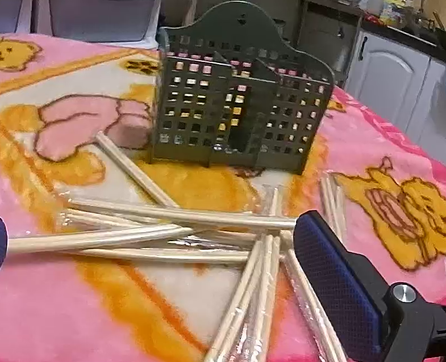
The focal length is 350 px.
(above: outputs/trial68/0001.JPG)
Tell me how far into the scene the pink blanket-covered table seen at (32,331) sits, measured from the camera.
16.0 cm.
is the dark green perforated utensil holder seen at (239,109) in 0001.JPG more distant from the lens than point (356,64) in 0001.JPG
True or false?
False.
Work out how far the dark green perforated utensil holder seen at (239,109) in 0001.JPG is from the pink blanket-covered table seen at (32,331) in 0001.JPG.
26.8 cm.
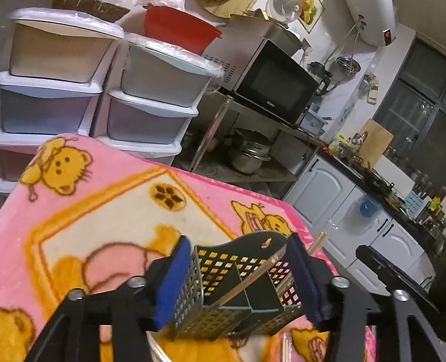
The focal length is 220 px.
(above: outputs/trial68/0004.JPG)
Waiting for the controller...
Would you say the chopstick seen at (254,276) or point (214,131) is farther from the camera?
Point (214,131).
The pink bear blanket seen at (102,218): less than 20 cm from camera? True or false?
False.
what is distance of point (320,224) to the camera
164.8 cm.
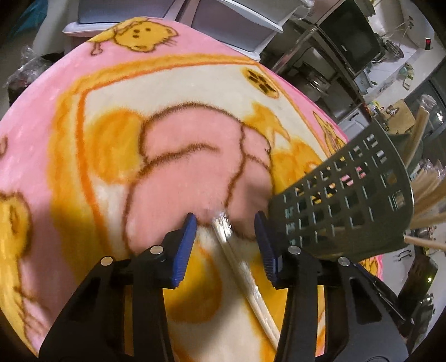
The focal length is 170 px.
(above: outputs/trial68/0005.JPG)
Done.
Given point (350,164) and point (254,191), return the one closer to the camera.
Point (350,164).
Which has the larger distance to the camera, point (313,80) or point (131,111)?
Point (313,80).
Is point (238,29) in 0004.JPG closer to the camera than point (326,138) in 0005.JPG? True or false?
False.
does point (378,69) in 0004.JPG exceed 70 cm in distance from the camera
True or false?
True.
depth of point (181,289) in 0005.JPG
9.0 cm.
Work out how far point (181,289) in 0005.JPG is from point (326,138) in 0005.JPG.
40.4 cm.
